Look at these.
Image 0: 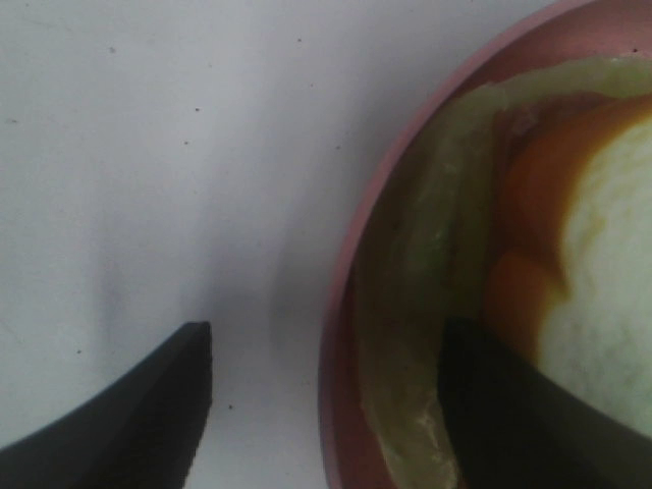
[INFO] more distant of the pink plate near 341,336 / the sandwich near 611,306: pink plate
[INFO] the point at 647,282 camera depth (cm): 10.9
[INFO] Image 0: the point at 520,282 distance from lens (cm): 11.0
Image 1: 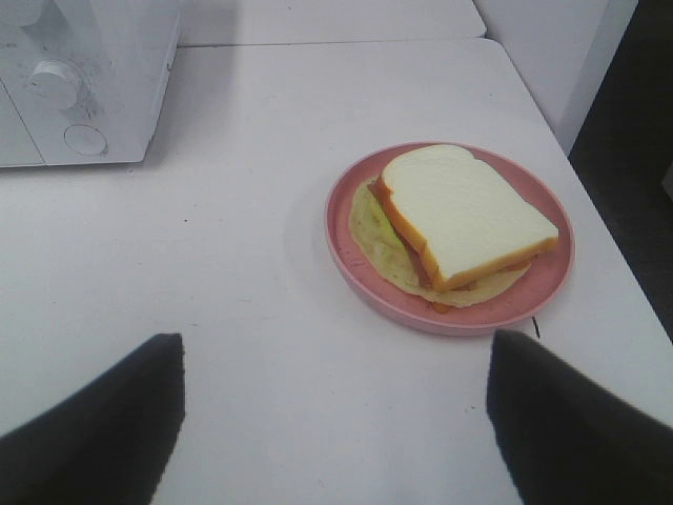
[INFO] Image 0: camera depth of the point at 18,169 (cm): 14.3
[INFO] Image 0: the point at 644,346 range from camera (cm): 11.0
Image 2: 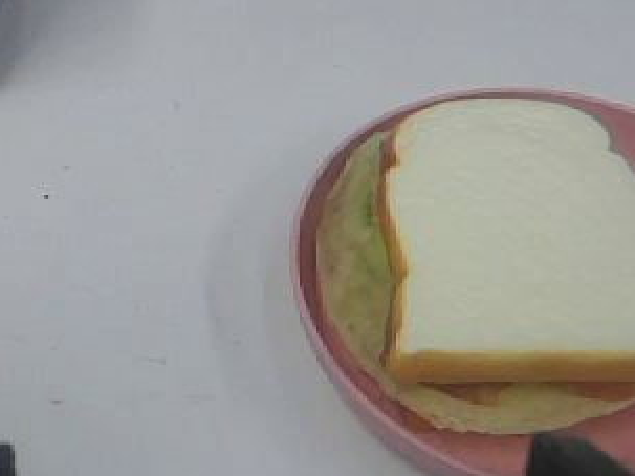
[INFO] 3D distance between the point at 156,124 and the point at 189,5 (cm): 9.9
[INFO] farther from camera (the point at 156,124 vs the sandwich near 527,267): point at 156,124
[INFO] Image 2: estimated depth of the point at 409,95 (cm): 54.5
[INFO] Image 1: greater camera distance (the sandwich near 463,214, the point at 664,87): point at 664,87
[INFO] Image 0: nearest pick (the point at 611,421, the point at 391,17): point at 611,421
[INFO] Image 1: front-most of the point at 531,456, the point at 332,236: point at 531,456
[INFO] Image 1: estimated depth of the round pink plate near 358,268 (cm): 44.4
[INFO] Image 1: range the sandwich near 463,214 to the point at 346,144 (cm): 18.9
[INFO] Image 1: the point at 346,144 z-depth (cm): 56.1
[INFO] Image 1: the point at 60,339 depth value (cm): 40.5
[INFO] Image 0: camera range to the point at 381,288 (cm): 13.0
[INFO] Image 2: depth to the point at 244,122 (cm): 52.7
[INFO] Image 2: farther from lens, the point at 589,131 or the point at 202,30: point at 202,30
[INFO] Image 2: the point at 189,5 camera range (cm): 58.8
